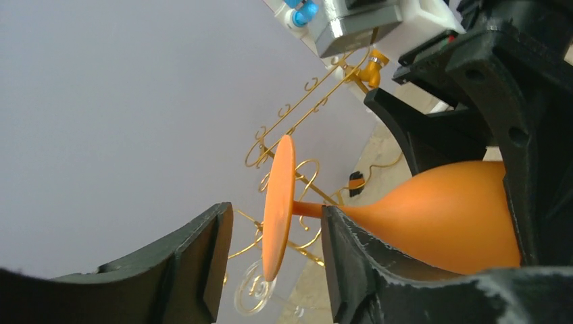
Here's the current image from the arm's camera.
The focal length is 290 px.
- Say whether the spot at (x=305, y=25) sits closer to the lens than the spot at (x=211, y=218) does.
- Nope
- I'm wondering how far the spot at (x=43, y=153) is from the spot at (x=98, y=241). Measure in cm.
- About 19.3 centimetres
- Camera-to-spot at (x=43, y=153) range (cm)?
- About 53.4 centimetres
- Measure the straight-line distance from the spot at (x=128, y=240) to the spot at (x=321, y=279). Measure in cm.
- About 45.7 centimetres
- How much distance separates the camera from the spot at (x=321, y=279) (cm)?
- About 73.8 centimetres
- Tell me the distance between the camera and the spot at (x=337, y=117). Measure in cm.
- About 85.4 centimetres
